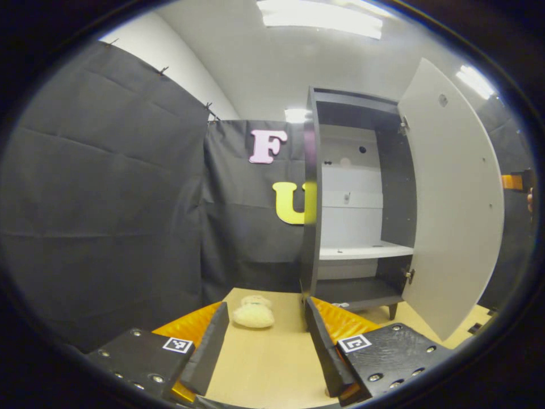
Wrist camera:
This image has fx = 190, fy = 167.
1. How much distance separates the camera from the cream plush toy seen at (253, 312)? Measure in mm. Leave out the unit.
580
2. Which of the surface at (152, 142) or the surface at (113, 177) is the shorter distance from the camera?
surface at (113, 177)
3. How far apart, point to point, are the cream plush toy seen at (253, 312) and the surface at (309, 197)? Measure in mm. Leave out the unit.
558
